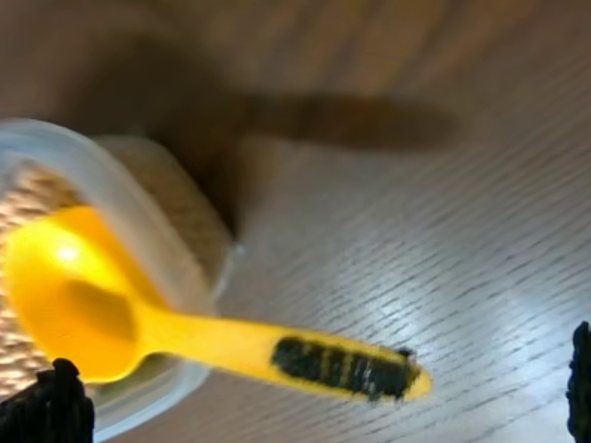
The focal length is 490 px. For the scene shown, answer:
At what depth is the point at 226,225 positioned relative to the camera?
0.231 metres

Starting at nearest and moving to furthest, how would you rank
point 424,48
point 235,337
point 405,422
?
point 235,337, point 424,48, point 405,422

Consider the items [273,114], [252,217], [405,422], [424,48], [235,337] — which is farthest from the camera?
[405,422]

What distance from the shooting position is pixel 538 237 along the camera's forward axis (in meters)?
0.192

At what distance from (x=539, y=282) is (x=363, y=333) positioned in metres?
0.083

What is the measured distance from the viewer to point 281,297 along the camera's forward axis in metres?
0.239

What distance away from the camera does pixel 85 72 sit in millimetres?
220

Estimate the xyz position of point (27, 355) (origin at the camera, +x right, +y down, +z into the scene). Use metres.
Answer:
(-0.123, 0.062, 0.225)

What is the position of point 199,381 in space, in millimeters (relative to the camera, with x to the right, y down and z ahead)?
(-35, 58, 177)

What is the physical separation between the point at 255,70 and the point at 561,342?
0.575ft

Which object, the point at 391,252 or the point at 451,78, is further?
the point at 391,252

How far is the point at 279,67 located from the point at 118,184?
0.081 m

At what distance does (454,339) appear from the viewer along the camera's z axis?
22.1 centimetres

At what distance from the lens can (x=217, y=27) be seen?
196 mm

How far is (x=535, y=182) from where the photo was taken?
0.185m

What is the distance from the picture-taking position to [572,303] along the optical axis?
198 mm

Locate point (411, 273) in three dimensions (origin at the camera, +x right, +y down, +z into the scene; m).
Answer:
(0.052, 0.023, 0.214)

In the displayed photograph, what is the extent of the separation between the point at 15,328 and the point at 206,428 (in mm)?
124

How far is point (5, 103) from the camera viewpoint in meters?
0.239

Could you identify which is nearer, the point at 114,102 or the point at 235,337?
the point at 235,337

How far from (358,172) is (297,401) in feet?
0.443

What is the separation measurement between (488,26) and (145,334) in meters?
0.162

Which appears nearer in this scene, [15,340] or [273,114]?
[273,114]
